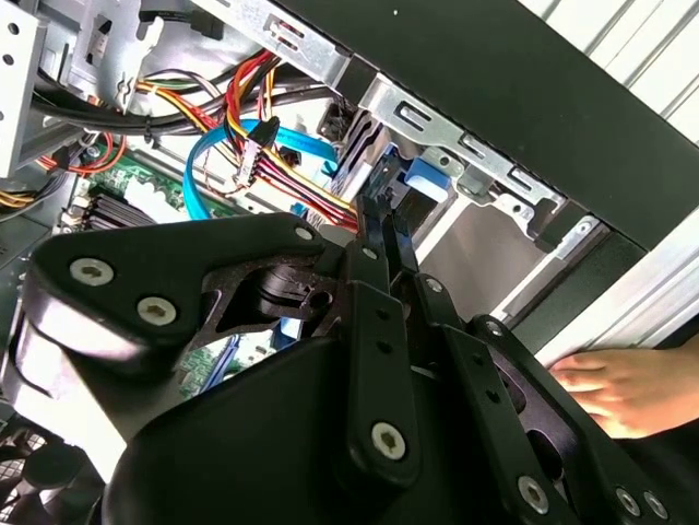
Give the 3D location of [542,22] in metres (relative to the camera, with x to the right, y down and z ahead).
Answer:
(0.056, -0.068, 0.123)

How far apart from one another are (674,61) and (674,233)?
0.451 feet

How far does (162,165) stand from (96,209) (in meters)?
0.059

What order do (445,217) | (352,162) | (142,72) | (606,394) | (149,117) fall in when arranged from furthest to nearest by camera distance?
(606,394) → (142,72) → (149,117) → (352,162) → (445,217)

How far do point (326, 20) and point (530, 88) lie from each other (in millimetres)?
65

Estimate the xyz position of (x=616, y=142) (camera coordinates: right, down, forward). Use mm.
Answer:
(88, -39, 141)

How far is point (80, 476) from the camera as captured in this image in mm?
331

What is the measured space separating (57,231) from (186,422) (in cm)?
34.9

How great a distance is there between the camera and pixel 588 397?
40.0cm

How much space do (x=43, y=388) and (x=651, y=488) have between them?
0.384 feet

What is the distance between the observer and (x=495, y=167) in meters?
0.149

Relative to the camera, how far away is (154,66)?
0.282 meters

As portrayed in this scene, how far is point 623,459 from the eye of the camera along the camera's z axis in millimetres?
90

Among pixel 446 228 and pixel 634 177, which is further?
pixel 446 228

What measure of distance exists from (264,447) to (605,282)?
155 mm

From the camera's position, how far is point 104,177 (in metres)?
0.309

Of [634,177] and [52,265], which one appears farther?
[634,177]

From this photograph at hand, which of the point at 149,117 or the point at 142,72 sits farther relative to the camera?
the point at 142,72

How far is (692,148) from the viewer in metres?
0.141

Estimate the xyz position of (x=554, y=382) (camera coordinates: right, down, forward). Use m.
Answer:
(0.052, 0.031, 0.109)

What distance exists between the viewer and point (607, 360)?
0.408 meters

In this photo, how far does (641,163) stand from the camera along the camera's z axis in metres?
0.144

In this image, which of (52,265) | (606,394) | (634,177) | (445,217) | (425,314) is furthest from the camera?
(606,394)
